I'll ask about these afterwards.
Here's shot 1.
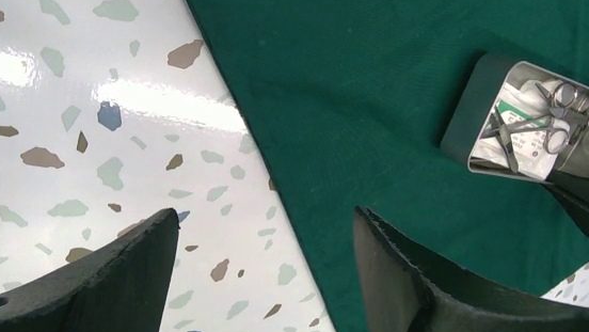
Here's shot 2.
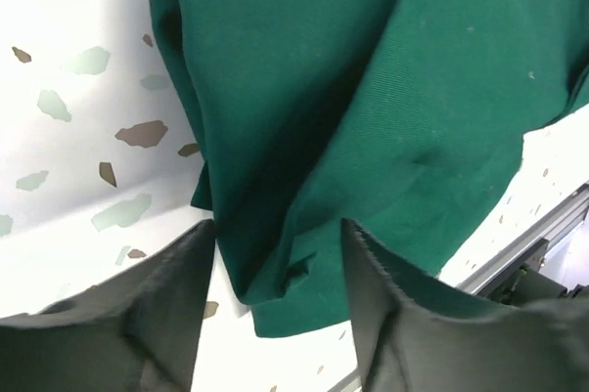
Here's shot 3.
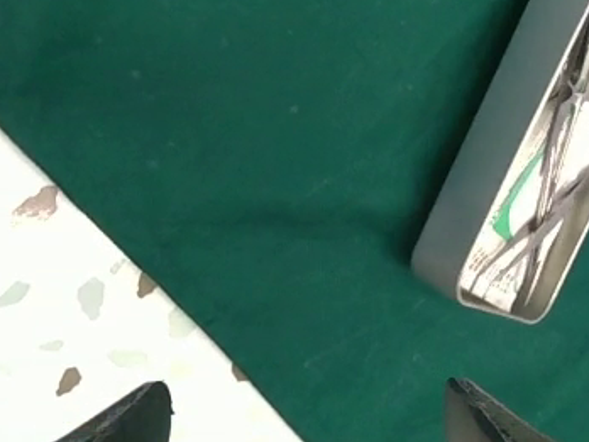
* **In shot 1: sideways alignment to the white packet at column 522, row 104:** right by 20.3 centimeters
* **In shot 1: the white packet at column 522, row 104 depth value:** 34.2 centimeters
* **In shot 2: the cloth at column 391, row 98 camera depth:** 13.9 centimeters
